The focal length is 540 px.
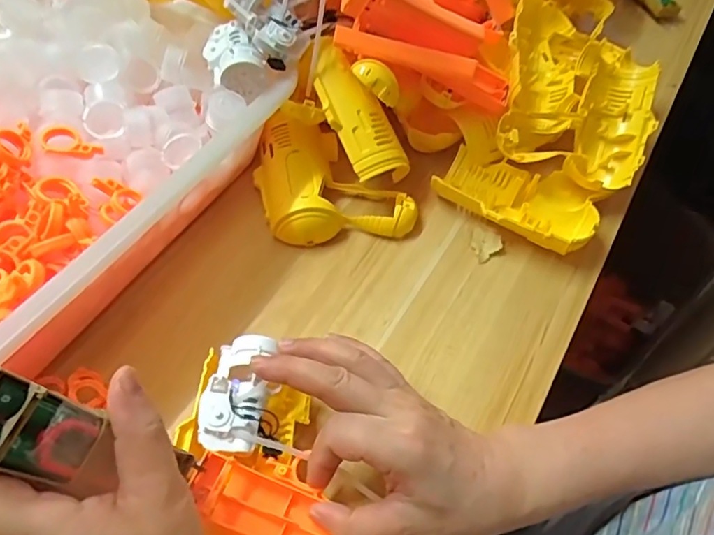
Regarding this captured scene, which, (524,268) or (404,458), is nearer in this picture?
(404,458)

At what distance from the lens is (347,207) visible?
465 mm

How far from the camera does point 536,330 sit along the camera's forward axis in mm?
404

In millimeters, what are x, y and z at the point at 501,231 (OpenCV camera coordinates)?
(118, -29, 443)

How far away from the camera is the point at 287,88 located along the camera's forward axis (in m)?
0.41

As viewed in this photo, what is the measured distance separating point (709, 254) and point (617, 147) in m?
0.50

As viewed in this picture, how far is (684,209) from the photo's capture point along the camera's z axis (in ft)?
2.67

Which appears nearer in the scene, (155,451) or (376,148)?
(155,451)

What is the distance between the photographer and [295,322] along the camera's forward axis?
15.55 inches

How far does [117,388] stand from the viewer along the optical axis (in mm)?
232

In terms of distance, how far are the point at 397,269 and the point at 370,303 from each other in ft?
0.13

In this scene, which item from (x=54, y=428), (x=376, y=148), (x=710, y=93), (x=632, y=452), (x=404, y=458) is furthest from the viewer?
(x=710, y=93)

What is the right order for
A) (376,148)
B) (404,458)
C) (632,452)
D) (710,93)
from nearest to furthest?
(404,458) < (632,452) < (376,148) < (710,93)

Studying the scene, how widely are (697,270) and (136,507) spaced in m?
0.90

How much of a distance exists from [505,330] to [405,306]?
0.08 m

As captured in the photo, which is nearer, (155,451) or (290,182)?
(155,451)

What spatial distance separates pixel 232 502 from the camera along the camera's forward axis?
0.987ft

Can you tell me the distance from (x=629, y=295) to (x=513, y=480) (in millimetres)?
707

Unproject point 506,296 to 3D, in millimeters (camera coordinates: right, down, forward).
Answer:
(115, 22, 418)

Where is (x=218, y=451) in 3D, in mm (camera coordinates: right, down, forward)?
(-78, 104, 306)

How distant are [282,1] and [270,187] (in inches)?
5.55

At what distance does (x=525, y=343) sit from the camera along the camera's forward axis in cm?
39.7

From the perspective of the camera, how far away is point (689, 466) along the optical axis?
1.004 ft
